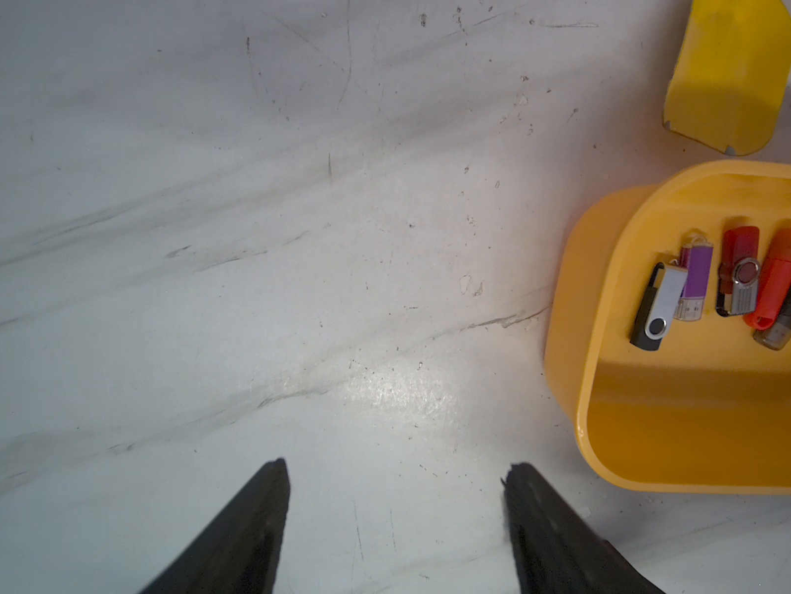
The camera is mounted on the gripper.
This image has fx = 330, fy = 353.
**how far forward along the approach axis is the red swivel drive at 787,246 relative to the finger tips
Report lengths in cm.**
The red swivel drive at 787,246: 14.5 centimetres.

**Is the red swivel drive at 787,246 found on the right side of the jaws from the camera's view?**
Yes.

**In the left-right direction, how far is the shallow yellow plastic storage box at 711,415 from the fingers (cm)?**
My estimate is 22.7 centimetres right.

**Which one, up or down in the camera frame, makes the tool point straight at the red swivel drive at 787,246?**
Up.

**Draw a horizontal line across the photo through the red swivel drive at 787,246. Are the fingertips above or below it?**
In the photo, the fingertips are below the red swivel drive at 787,246.

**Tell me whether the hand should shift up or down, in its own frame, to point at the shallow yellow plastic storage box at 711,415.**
Go down.

